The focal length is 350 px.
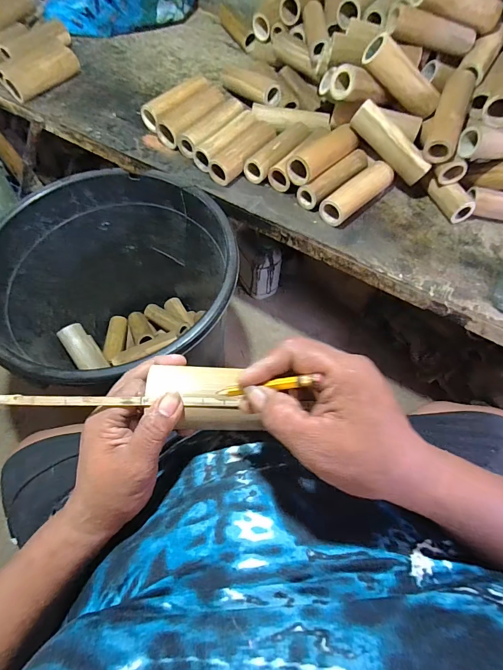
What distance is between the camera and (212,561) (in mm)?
237

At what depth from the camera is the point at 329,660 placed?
0.18 m

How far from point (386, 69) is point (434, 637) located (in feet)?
2.67

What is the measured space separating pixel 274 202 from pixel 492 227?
18.21 inches

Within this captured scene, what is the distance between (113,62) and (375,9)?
26.76 inches

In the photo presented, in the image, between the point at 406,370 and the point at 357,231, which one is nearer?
the point at 357,231

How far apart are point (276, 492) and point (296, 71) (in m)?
1.01

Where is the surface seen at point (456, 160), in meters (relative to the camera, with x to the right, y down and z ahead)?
(0.394, -0.335, 0.668)

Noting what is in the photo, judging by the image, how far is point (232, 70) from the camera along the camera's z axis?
879 mm

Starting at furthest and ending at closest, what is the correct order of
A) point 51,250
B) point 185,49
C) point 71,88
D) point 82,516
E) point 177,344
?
point 185,49
point 71,88
point 51,250
point 177,344
point 82,516

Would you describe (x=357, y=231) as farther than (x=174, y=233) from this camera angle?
No

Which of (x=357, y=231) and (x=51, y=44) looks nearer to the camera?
(x=357, y=231)

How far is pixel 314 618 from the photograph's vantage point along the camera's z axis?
203mm

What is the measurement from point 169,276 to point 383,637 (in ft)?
3.24

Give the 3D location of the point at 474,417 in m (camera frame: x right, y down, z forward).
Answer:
(0.363, 0.135, 0.566)

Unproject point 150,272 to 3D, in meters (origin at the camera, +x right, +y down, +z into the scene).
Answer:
(-0.296, -0.183, 1.024)

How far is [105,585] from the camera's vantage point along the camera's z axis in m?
0.26

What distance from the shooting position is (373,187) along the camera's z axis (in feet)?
2.31

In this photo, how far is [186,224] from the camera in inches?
32.38

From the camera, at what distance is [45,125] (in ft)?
2.85

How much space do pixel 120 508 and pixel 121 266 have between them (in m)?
0.81

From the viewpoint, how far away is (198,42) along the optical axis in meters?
1.03

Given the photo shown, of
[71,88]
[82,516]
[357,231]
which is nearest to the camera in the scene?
[82,516]
